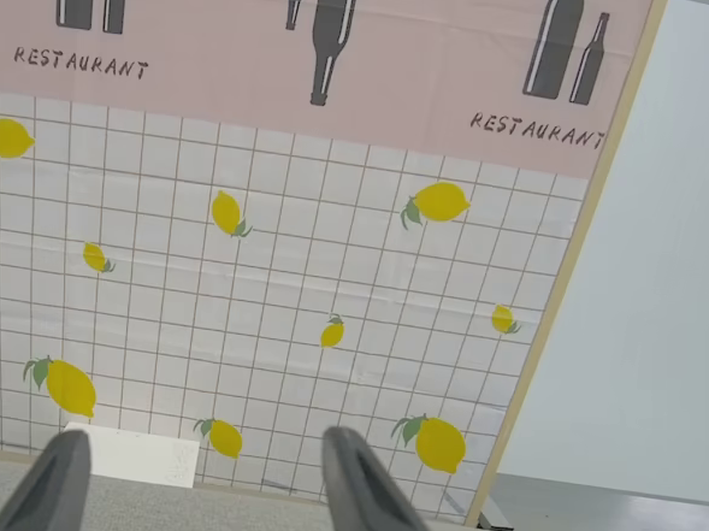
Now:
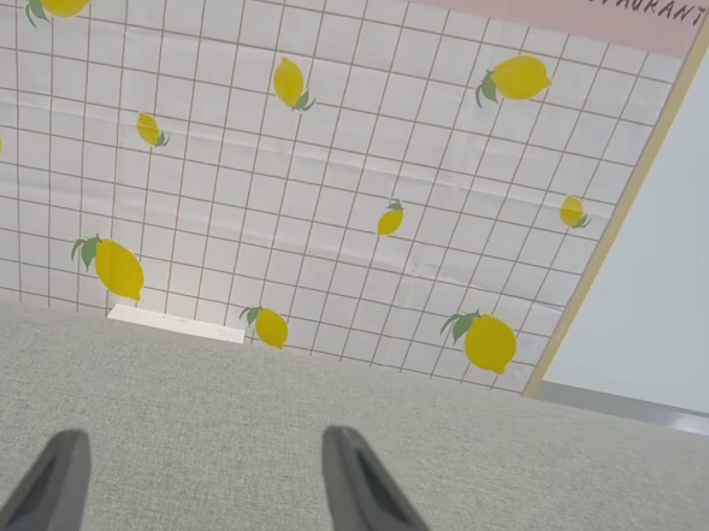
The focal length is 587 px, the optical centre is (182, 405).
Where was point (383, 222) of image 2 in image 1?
[326, 335]
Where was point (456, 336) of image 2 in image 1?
[407, 439]
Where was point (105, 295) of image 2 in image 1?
[58, 413]
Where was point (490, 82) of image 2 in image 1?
[413, 206]
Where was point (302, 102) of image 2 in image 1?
[240, 230]
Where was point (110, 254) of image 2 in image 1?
[62, 374]
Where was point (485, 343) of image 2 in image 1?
[435, 445]
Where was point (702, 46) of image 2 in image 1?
[605, 166]
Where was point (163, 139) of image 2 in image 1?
[109, 265]
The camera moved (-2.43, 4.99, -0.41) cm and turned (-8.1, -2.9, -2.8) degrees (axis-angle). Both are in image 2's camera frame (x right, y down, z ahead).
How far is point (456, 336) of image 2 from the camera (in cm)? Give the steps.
Same point in image 1: (407, 439)
Lens distortion: small
Without the rotation = (407, 439) rotated by (8.1, 2.9, 2.8) degrees = (442, 368)
Disparity in y = 368 − 336 = 32 px
Pixels from centre = 368 − 405 = -37 px
Depth = (focal length × move down − pixels from centre × move ahead) / disparity = (587 × 4.99 − (-37) × (-0.41)) / 32 = (2929.13 − 15.17) / 32 = 2913.96 / 32 = 91.1 cm
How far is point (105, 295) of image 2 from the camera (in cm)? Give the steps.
Same point in image 1: (58, 413)
Lens distortion: small
Without the rotation = (58, 413) rotated by (8.1, 2.9, 2.8) degrees = (90, 325)
Disparity in y = 325 − 295 = 30 px
Pixels from centre = 325 − 405 = -80 px
Depth = (focal length × move down − pixels from centre × move ahead) / disparity = (587 × 4.99 − (-80) × (-0.41)) / 30 = (2929.13 − 32.8) / 30 = 2896.33 / 30 = 96.5 cm
